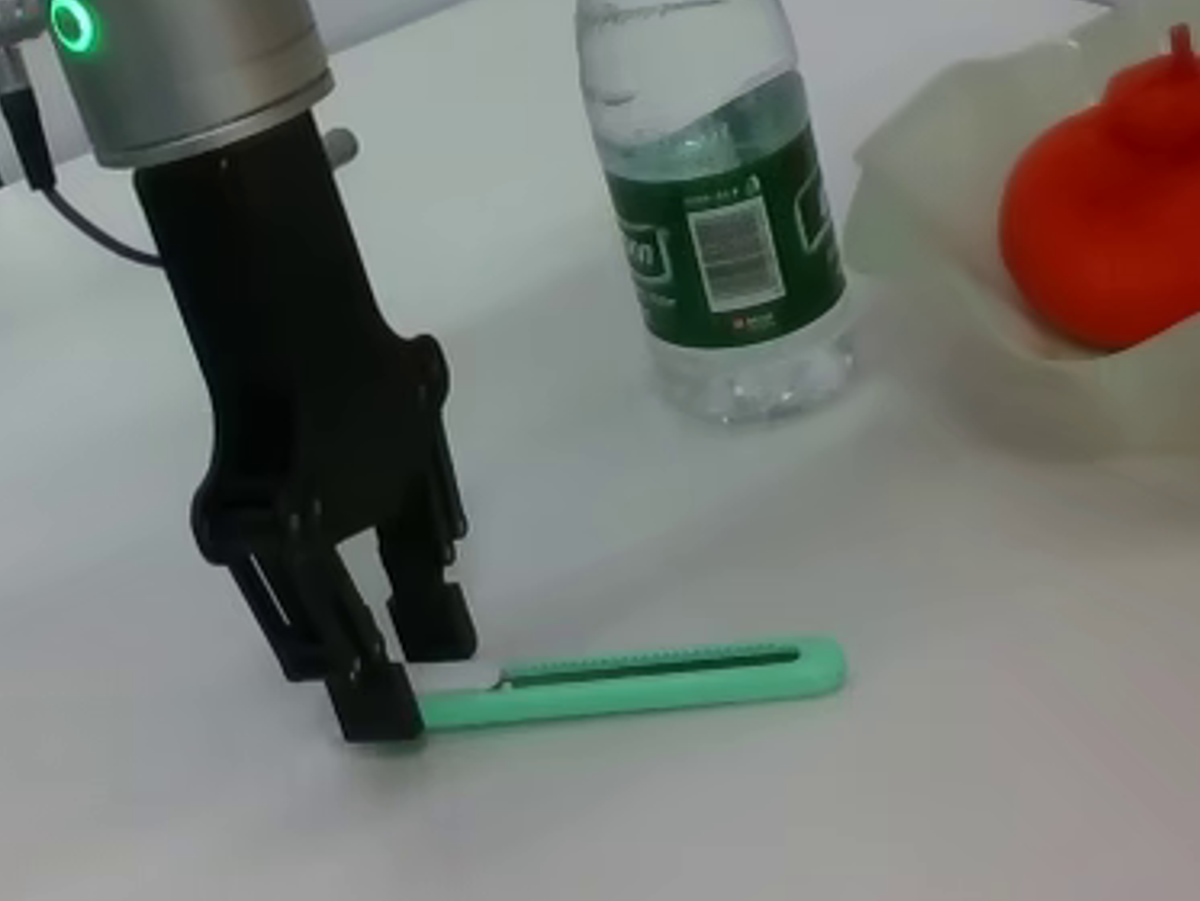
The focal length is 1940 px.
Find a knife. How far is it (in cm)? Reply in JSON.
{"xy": [632, 683], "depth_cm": 46.0}
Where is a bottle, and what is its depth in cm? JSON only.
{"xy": [712, 175], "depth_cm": 52.6}
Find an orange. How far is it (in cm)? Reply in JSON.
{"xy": [1153, 197], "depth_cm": 52.3}
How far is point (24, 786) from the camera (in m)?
0.506
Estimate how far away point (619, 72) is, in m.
0.528
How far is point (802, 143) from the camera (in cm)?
53.7
